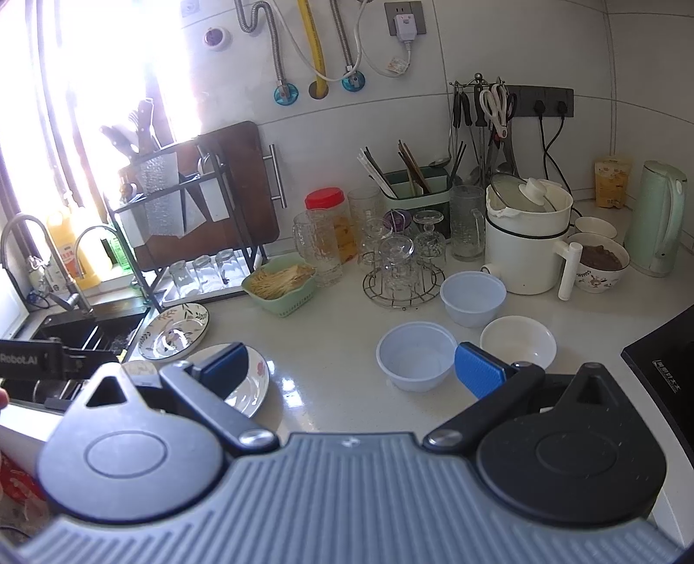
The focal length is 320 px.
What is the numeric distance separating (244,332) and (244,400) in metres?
0.179

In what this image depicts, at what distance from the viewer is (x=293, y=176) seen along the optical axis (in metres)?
0.738

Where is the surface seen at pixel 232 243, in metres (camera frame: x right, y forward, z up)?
(-0.284, 0.733, 0.052)

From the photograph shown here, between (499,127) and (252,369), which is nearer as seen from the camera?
(252,369)

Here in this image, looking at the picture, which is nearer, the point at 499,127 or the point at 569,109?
the point at 499,127

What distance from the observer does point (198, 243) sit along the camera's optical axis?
71.4 cm

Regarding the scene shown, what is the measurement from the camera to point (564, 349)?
1.371ft

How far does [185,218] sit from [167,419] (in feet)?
2.173

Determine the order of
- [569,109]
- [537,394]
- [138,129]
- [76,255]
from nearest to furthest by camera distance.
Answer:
[537,394] < [138,129] < [76,255] < [569,109]

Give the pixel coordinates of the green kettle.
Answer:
(659, 217)

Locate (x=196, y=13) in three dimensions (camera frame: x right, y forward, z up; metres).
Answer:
(-0.356, 0.499, 0.584)

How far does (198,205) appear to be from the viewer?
0.612 meters

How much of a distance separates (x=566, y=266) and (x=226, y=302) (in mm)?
709

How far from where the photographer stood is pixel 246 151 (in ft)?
2.192

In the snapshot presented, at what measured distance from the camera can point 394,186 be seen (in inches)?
27.97

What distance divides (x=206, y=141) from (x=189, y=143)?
0.037m

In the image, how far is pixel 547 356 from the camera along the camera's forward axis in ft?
1.246

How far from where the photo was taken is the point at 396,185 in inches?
27.99
